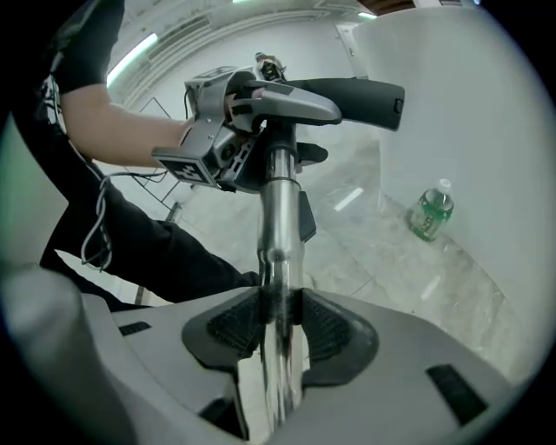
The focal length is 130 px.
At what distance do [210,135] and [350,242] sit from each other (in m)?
0.49

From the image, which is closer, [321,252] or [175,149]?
[175,149]

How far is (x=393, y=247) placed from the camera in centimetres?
35.7

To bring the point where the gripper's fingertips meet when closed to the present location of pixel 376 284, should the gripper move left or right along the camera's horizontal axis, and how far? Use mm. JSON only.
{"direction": "right", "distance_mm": 295}

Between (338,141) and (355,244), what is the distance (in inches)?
36.92

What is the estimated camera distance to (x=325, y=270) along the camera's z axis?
43.6 cm

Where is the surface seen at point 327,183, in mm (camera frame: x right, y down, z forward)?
(256, -218, 688)

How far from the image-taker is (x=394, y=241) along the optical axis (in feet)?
1.20

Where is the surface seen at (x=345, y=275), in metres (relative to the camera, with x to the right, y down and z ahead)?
(0.209, 0.173, 0.392)

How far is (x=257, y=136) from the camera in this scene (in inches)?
5.56

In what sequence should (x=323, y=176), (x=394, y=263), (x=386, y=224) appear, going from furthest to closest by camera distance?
(x=323, y=176) → (x=386, y=224) → (x=394, y=263)

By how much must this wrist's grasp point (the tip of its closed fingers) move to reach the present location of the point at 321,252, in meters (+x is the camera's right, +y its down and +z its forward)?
(0.160, 0.058, 0.374)

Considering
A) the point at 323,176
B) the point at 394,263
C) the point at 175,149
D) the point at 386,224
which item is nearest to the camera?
the point at 175,149

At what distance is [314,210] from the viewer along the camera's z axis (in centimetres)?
62.1

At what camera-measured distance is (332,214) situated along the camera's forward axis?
0.56 metres

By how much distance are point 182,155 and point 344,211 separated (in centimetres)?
57.2

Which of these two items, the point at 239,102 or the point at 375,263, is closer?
the point at 239,102

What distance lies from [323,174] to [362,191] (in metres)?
0.29

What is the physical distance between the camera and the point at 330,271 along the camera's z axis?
0.42 m

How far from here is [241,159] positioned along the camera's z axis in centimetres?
14.0

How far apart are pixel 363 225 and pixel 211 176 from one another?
20.20 inches

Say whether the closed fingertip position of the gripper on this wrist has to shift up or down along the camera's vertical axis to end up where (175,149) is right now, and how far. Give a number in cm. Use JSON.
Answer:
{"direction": "up", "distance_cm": 12.3}

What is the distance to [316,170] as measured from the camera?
81.6 cm

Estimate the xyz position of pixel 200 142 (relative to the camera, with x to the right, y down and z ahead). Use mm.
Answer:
(-73, -72, 96)

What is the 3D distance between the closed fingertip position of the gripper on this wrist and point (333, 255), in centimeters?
40.1

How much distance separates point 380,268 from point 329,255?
0.18 meters
